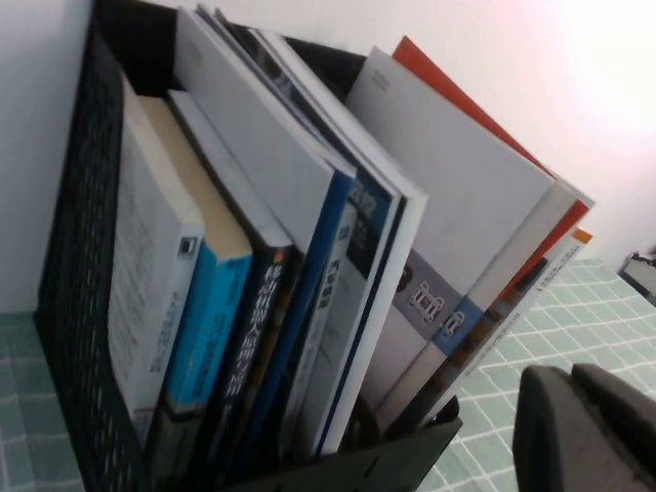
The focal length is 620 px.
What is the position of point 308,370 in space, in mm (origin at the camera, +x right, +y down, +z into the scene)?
(-13, 71, 373)

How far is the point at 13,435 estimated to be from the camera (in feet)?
1.420

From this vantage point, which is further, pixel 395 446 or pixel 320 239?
pixel 395 446

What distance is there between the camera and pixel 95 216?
0.404m

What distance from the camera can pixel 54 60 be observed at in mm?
411

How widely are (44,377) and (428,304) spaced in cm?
29.7

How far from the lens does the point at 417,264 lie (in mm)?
455

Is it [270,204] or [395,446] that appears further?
[395,446]

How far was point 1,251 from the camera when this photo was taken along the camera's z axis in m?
0.479

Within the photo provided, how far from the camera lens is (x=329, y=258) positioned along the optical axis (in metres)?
0.317

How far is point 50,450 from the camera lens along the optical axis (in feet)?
1.423

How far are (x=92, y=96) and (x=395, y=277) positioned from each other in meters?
0.235

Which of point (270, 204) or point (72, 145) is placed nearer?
point (270, 204)

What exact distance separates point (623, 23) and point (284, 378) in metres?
0.582

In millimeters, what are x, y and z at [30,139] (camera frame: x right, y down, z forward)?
(-208, -78, 435)

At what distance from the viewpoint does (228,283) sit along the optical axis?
0.301m

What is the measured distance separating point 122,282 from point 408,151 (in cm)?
23.2

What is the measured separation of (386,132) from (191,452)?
0.276 meters

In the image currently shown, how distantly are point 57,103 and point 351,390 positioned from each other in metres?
0.277

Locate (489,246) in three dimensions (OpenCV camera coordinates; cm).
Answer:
(10.6, -0.4, 41.7)

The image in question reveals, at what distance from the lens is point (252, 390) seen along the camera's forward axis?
356 millimetres
